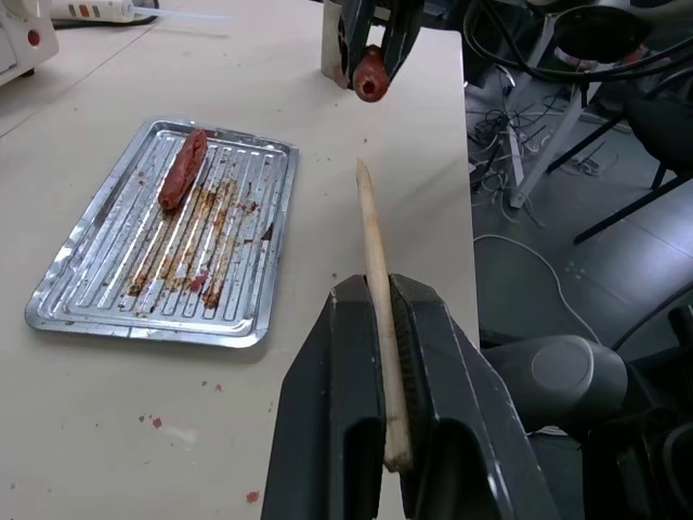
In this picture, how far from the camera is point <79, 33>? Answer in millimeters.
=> 490
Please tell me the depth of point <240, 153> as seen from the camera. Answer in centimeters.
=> 37.7
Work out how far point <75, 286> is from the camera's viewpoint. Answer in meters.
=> 0.267
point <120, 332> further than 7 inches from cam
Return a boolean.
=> true
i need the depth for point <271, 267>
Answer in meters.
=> 0.301
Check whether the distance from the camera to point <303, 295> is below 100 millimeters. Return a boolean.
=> false
